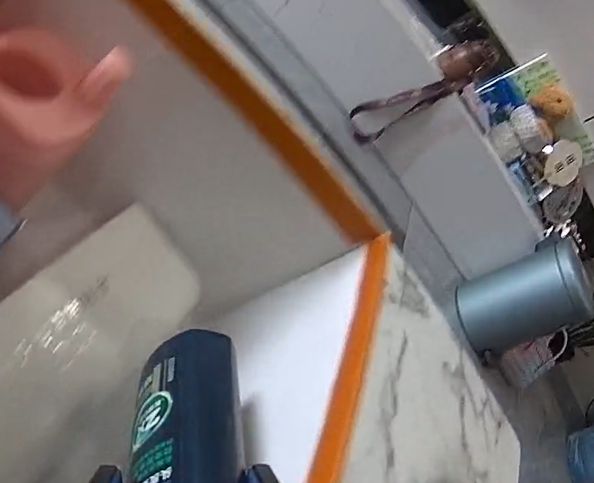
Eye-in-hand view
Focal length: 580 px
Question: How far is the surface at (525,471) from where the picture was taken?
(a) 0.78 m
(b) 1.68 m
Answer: (b)

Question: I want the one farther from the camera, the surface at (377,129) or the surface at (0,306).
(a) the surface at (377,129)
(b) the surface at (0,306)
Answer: (a)

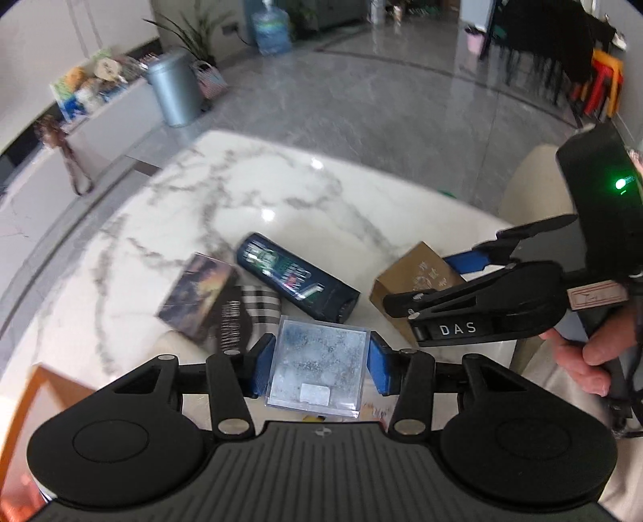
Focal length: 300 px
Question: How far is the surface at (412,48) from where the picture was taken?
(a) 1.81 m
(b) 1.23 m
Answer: (a)

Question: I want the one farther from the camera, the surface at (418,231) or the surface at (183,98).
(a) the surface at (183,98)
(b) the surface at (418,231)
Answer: (a)

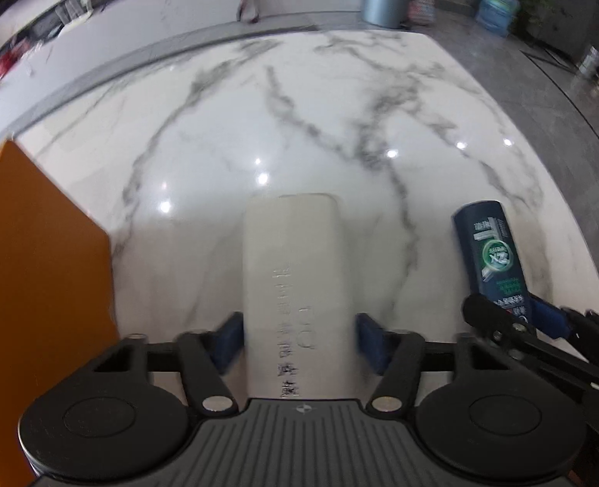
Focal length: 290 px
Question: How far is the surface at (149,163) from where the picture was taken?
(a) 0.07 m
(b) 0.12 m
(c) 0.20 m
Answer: (c)

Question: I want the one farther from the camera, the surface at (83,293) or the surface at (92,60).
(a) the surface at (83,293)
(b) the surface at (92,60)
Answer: (b)

